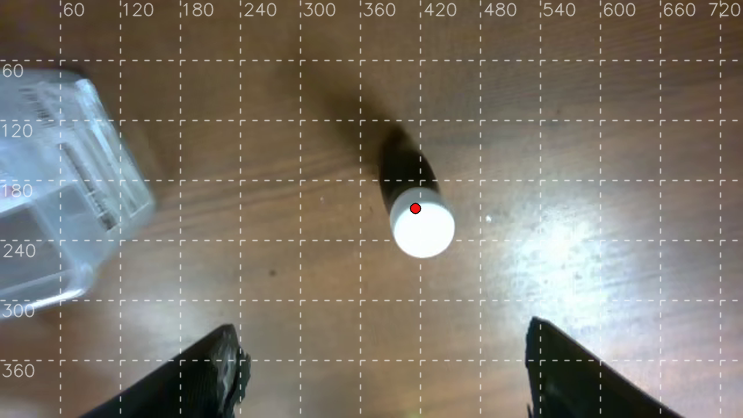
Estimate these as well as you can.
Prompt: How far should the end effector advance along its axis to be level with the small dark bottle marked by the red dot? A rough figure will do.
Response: Approx. 3 in

